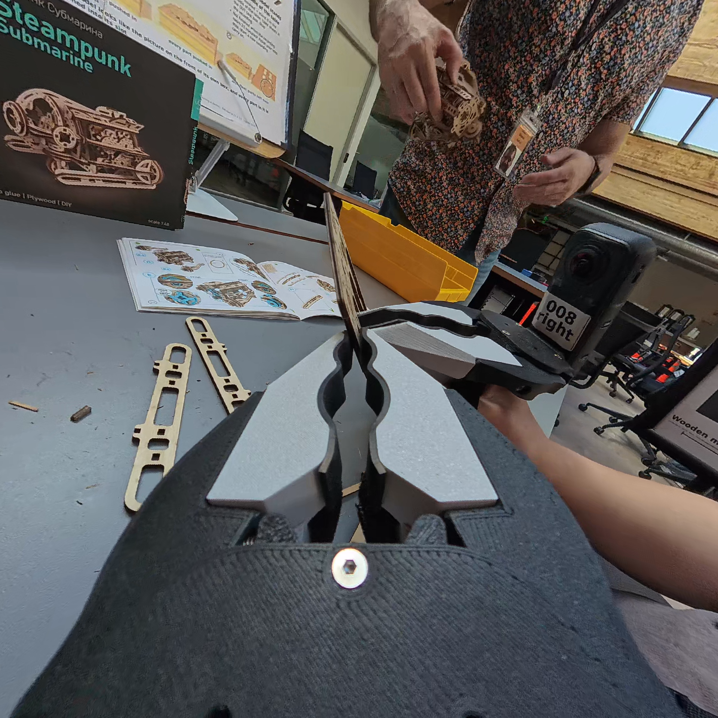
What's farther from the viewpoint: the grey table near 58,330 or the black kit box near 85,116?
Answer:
The black kit box
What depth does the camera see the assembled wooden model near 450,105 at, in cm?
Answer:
41.2 cm
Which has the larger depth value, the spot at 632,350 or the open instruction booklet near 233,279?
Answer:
The spot at 632,350
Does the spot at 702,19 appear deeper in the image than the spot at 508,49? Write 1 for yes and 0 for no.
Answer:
1
